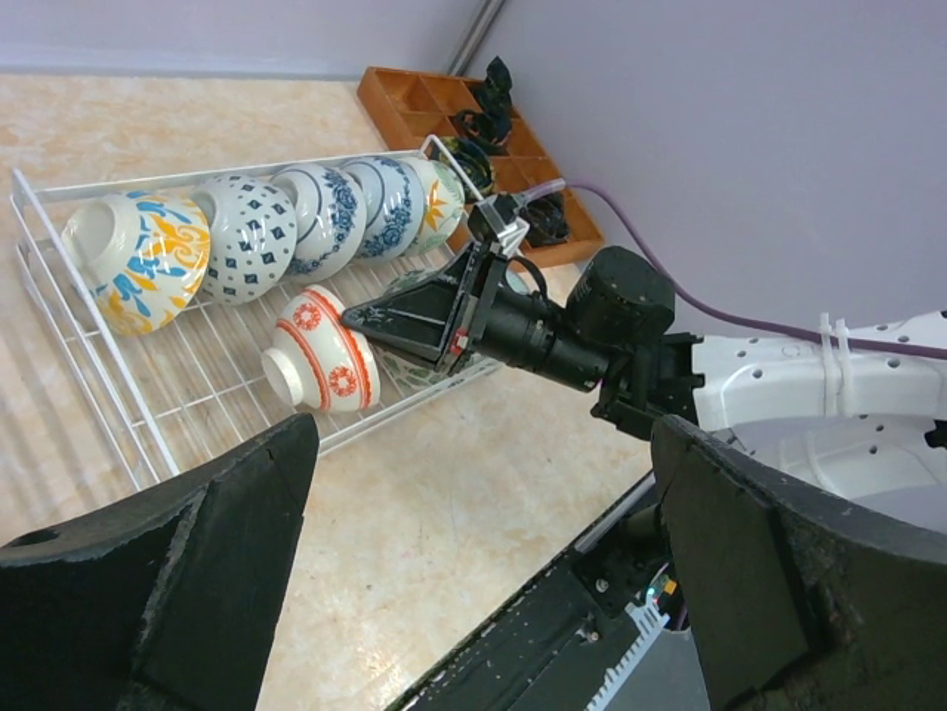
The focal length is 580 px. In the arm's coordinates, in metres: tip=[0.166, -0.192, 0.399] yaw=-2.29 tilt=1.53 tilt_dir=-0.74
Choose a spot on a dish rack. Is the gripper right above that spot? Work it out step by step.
Dish rack: pixel (179, 393)
Spot straight below the gripper: (235, 661)
Offset right in the picture ~ -0.099 m
Offset up in the picture ~ 0.201 m
Picture right, in the arm's axes = (cos(yaw), sin(yaw)) = (cos(-2.29), sin(-2.29)) = (-0.659, -0.752)
Picture up, in the arm's axes = (-sin(yaw), cos(yaw)) = (0.752, -0.659)
Move = offset right * picture right + offset up * picture up = -0.099 * (-0.659, -0.752) + 0.201 * (0.752, -0.659) = (0.216, -0.058) m
Target = tip + move = (0.166, -0.192) + (0.216, -0.058) = (0.382, -0.250) m
Distance to move = sqrt(0.216**2 + (-0.058)**2) = 0.224 m
Lined up (within 0.02 m)? 0.224 >= 0.02, so no
